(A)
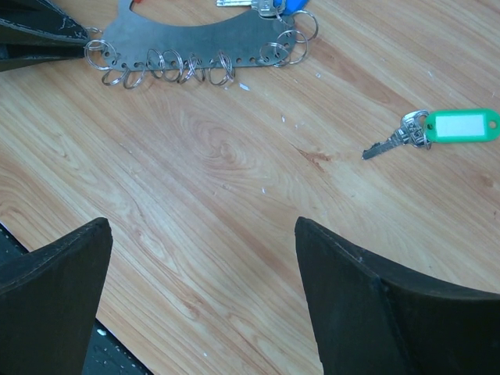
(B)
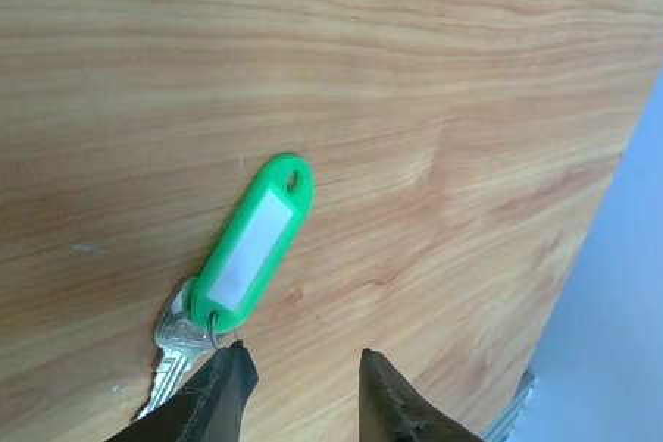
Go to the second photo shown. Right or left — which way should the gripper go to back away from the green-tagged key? Right
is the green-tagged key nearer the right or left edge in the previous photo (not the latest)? Right
